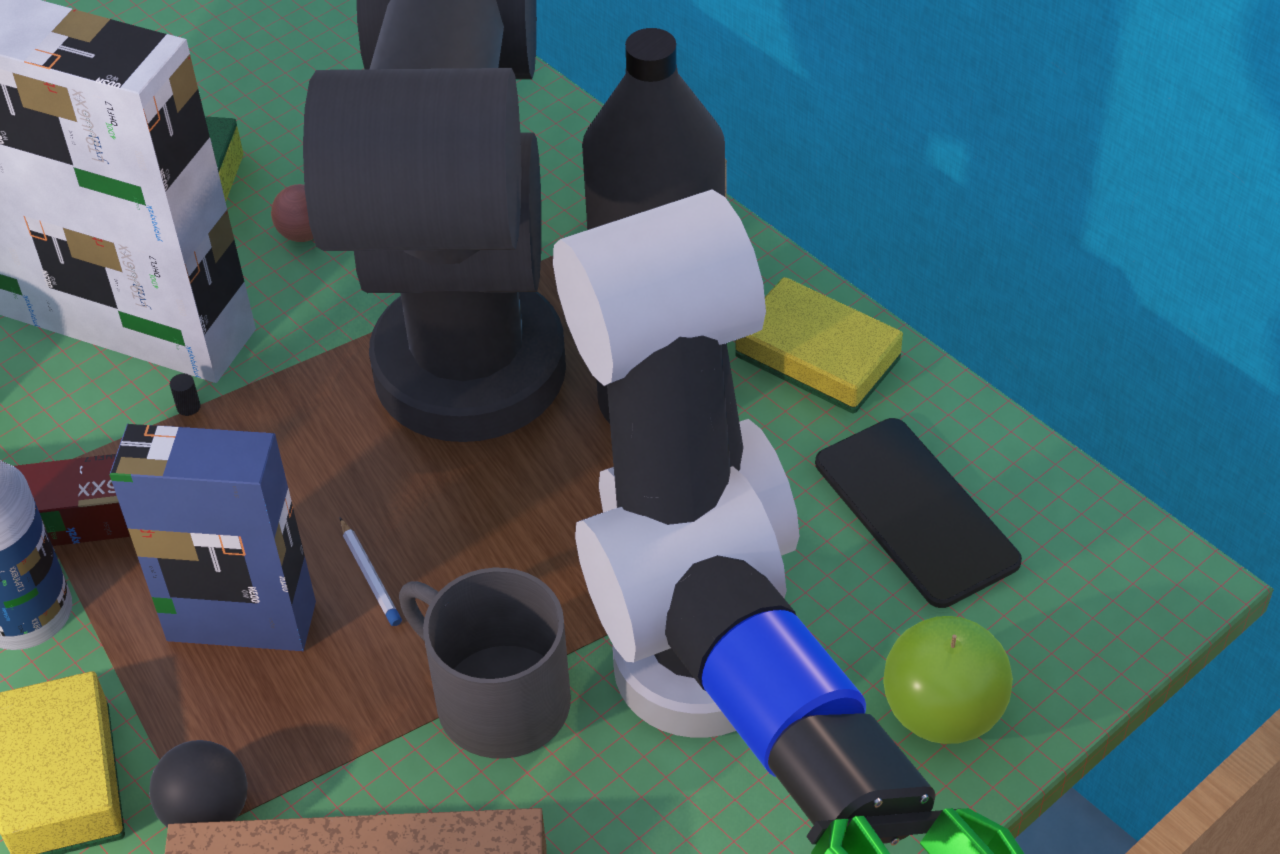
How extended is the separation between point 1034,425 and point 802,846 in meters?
0.367

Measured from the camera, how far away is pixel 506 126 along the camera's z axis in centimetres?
116.8

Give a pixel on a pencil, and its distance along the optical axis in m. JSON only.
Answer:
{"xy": [370, 575], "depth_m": 1.368}

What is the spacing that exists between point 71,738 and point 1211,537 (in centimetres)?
92.6

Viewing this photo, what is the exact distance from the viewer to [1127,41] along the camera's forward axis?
4.848 ft

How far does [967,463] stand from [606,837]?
1.217ft

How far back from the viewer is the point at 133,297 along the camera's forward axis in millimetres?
1453

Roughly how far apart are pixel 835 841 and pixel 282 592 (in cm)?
45.8

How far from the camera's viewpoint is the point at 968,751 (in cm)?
128.1

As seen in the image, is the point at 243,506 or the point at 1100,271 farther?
the point at 1100,271

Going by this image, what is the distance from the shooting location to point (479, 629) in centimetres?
131.5

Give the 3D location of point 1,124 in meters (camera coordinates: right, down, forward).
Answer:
(-0.414, -0.196, 1.367)

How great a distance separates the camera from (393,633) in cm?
134.7

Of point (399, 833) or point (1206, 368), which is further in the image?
point (1206, 368)

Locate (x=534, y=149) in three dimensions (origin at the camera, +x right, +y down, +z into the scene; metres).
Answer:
(-0.068, -0.180, 1.365)

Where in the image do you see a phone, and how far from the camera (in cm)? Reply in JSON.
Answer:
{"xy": [918, 512], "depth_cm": 139.0}

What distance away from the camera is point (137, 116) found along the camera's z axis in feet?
4.280

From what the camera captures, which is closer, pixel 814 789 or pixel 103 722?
pixel 814 789

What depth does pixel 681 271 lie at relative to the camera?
1088 mm
